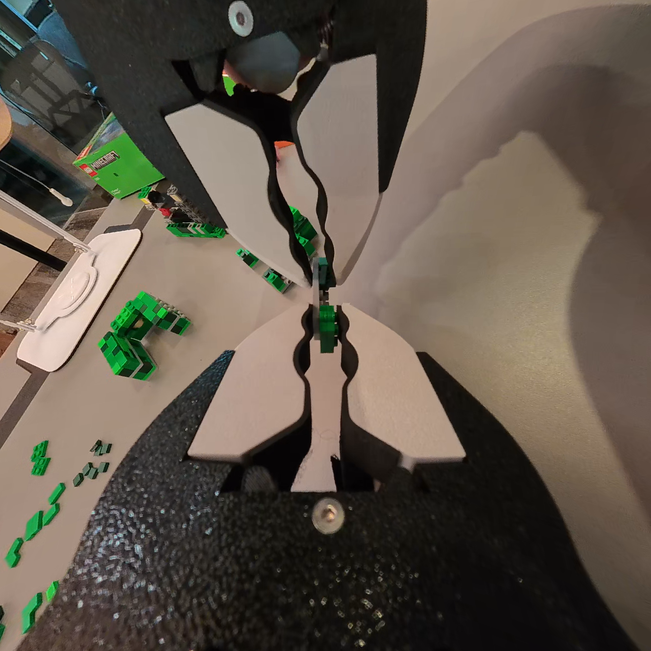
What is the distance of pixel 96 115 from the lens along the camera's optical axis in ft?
7.478

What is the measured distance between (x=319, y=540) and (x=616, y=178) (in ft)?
0.793

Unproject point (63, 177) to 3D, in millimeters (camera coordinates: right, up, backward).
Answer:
(-2756, 1556, -2878)

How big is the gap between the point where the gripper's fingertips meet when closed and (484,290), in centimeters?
10.1

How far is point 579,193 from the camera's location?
0.548 feet

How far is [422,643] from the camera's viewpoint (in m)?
0.037

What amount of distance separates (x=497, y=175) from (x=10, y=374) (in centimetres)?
64.5

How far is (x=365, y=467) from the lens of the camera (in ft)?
0.244

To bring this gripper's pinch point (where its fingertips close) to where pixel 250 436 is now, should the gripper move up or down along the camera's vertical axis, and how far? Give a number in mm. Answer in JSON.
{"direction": "down", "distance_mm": 36}

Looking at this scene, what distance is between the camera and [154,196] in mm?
317

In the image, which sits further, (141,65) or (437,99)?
(437,99)

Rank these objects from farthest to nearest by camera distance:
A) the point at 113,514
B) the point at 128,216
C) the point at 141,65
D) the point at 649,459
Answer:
the point at 128,216 → the point at 649,459 → the point at 141,65 → the point at 113,514

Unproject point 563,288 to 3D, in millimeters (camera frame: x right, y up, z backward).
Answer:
(130, 20, -149)

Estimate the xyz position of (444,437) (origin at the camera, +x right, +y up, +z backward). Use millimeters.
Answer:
(29, -28, -67)

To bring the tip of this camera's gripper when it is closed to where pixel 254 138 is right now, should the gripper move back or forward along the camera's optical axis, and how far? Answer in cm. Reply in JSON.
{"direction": "back", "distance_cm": 5.4}

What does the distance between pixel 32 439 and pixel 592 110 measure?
58.9cm

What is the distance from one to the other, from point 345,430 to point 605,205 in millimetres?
202

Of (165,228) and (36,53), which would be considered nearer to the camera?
(165,228)

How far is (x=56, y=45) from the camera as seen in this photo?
7.876 ft

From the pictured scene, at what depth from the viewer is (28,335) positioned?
416 millimetres

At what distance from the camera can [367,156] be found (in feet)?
0.316

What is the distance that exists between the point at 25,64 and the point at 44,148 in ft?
2.234

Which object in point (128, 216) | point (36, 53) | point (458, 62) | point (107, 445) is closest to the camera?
point (107, 445)

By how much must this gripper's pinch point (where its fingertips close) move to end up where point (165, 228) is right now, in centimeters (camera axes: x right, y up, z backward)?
(-22.6, 12.9, -24.2)

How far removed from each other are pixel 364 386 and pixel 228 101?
0.328ft

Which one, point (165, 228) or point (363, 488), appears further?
point (165, 228)

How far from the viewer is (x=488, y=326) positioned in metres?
0.158
